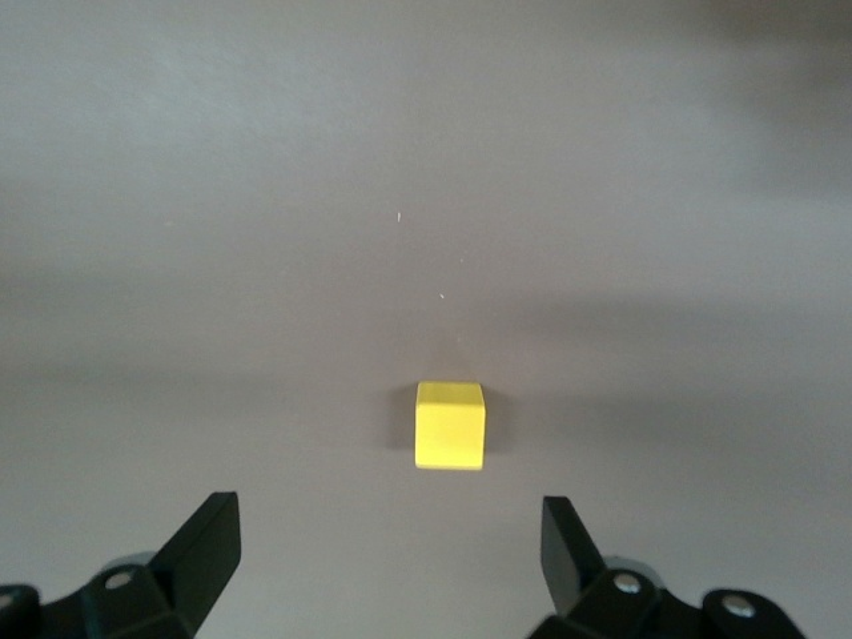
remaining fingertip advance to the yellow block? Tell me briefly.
19.7 cm.
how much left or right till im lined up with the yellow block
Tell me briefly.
Approximately 2.8 cm right.
